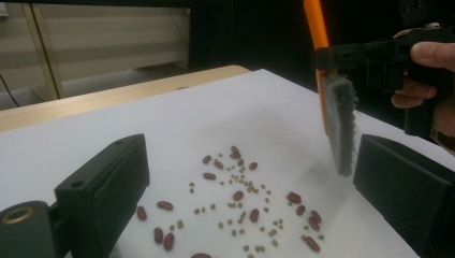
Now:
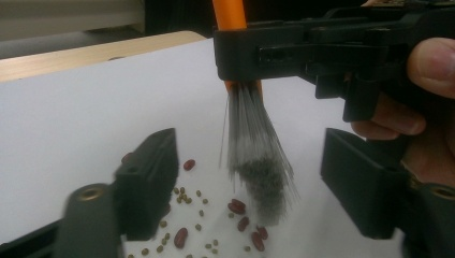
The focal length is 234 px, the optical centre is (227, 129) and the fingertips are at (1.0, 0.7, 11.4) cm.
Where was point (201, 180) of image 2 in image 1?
[263, 176]
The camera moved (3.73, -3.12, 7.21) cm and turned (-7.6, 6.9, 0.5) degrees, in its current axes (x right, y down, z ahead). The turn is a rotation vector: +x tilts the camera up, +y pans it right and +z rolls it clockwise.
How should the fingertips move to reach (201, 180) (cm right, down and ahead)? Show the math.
In image 1: (263, 176)
Lens distortion: small
Corrected for the turn = (263, 176) rotated by (7.6, -6.9, -0.5) degrees = (234, 144)
Disparity in y = 144 - 180 = -36 px
Pixels from centre = 144 - 129 = 15 px
Depth = (focal length * move down - pixels from centre * move ahead) / disparity = (234 * (-3.12) - 15 * 7.21) / (-36) = (-730.08 - 108.15) / (-36) = -838.23 / (-36) = 23.3 cm
Right of the camera = (x - centre x) * depth / focal length = (201 - 227) * 23.3 / 234 = -2.6 cm
Down from the camera = (y - centre y) * depth / focal length = (180 - 129) * 23.3 / 234 = 5.1 cm
From the fingertips = (right, down, depth) - fingertips = (-2.6, 5.1, 23.3) - (1.0, 0.7, 11.4) = (-3.6, 4.4, 11.9) cm
Would closing now pinch that exact spot? no
